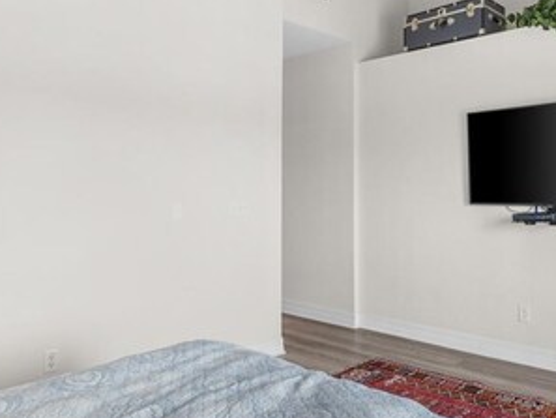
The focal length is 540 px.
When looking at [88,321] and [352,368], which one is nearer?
[88,321]

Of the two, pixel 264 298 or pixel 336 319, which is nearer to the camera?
pixel 264 298

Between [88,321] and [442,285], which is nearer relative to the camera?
[88,321]

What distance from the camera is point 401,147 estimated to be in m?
4.31

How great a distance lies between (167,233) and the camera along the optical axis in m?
3.27

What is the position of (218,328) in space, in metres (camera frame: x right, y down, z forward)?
(-0.36, 0.75, 3.53)

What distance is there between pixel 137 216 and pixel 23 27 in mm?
1102

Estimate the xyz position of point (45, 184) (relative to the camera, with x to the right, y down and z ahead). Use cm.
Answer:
(-112, -13, 279)

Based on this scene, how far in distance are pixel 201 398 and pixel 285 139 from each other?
3.68 m

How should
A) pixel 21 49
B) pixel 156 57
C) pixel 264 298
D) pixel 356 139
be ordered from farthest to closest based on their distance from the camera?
pixel 356 139 > pixel 264 298 > pixel 156 57 > pixel 21 49

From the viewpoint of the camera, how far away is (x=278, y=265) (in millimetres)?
3888

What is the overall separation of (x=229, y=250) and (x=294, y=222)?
1569mm

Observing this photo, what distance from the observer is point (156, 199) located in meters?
3.21

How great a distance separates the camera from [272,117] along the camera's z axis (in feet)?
12.5

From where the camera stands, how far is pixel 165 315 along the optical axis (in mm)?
3274

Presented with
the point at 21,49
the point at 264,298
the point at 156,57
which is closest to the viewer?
the point at 21,49

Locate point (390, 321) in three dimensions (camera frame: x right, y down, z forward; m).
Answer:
(0.94, 0.91, 4.39)

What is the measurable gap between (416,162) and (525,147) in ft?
2.93

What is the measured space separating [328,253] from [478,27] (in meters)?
2.25

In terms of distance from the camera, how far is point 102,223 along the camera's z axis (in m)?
2.99

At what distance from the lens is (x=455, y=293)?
3981mm

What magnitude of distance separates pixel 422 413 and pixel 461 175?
2.76 metres

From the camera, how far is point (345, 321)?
467 centimetres
